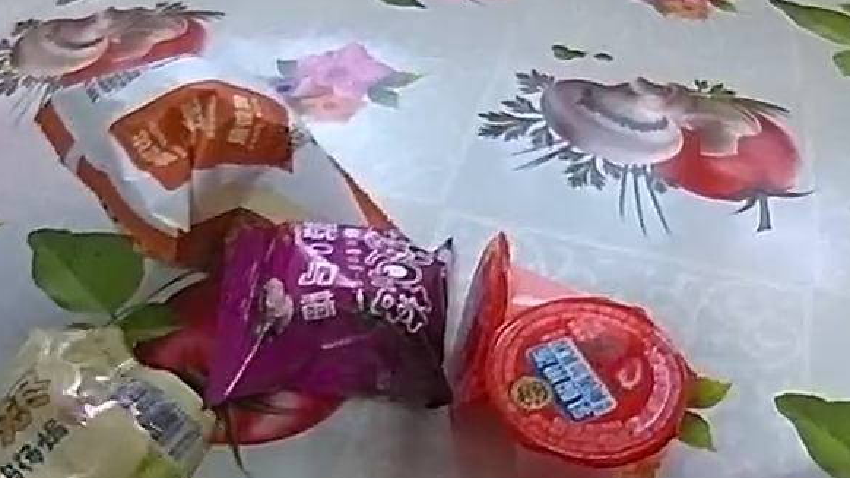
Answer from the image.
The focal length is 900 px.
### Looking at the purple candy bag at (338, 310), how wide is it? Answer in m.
0.054 metres

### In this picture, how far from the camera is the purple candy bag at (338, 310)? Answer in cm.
20.2 centimetres

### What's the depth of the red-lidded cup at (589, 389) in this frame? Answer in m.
0.175 metres

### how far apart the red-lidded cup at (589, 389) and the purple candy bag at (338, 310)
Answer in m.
0.060 metres

